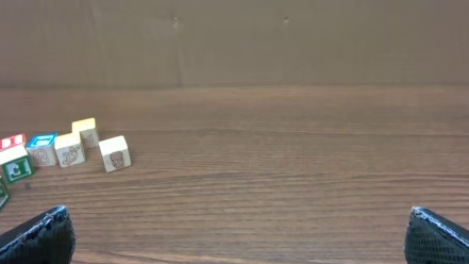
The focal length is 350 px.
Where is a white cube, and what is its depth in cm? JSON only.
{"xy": [114, 145], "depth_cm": 42.4}
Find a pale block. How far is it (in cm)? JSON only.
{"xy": [68, 142], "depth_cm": 43.6}
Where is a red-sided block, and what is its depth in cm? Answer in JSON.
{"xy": [7, 143], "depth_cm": 44.1}
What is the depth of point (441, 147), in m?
0.434
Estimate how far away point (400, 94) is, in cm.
57.4
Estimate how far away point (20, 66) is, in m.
0.680
